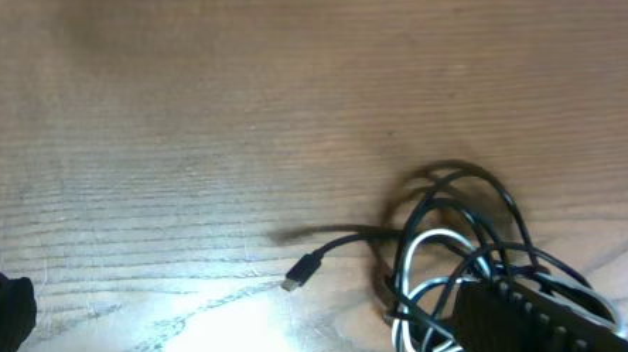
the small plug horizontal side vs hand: right
